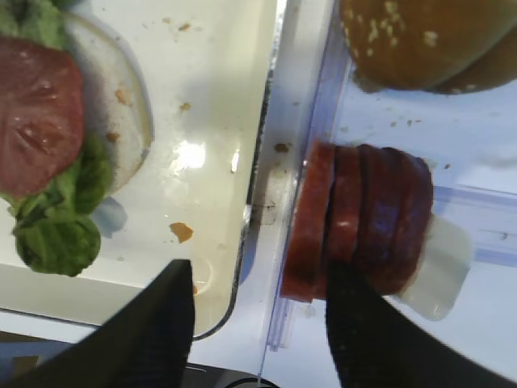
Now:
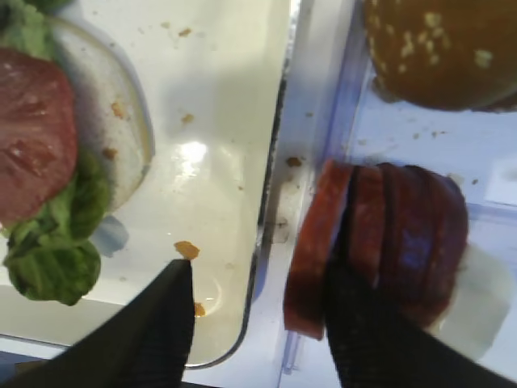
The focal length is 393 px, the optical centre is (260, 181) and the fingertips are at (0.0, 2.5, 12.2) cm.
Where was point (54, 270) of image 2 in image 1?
[57, 244]
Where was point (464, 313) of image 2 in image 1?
[430, 277]
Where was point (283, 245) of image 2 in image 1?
[271, 226]
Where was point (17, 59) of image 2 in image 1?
[32, 48]
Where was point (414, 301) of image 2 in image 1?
[383, 264]
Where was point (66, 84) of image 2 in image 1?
[76, 71]
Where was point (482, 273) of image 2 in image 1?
[445, 240]
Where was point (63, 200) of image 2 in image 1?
[69, 176]
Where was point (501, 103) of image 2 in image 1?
[452, 81]
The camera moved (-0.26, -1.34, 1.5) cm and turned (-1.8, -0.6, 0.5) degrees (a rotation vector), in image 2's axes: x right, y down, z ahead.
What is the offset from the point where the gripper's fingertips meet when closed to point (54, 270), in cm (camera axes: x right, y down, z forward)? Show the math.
Same point in image 1: (57, 244)
Lens distortion: small
Corrected for the turn = (57, 244) rotated by (1.8, 0.6, -0.5) degrees = (64, 233)
Parallax in y = 233 - 270 = -37 px
Pixels from centre = 233 - 181 = 52 px
Depth = (focal length * move down - pixels from centre * move ahead) / parallax = (393 * (-1.34) - 52 * 1.5) / (-37) = (-526.62 - 78) / (-37) = -604.62 / (-37) = 16.3 cm
Right of the camera = (x - centre x) * depth / focal length = (54 - 260) * 16.3 / 393 = -8.5 cm
Down from the camera = (y - centre y) * depth / focal length = (270 - 181) * 16.3 / 393 = 3.7 cm
Offset = (right, down, depth) - fingertips = (-8.5, 3.7, 16.3) - (0.0, 2.5, 12.2) = (-8.5, 1.2, 4.1) cm
Between the fingers? no
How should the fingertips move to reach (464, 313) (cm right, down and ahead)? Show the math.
Same point in image 1: (430, 277)
Lens distortion: small
Corrected for the turn = (430, 277) rotated by (1.8, 0.6, -0.5) degrees = (434, 263)
Parallax in y = 263 - 313 = -50 px
Pixels from centre = 263 - 181 = 82 px
Depth = (focal length * move down - pixels from centre * move ahead) / parallax = (393 * (-1.34) - 82 * 1.5) / (-50) = (-526.62 - 123) / (-50) = -649.62 / (-50) = 13.0 cm
Right of the camera = (x - centre x) * depth / focal length = (464 - 260) * 13.0 / 393 = 6.7 cm
Down from the camera = (y - centre y) * depth / focal length = (313 - 181) * 13.0 / 393 = 4.4 cm
Offset = (right, down, depth) - fingertips = (6.7, 4.4, 13.0) - (0.0, 2.5, 12.2) = (6.7, 1.9, 0.8) cm
Between the fingers? no
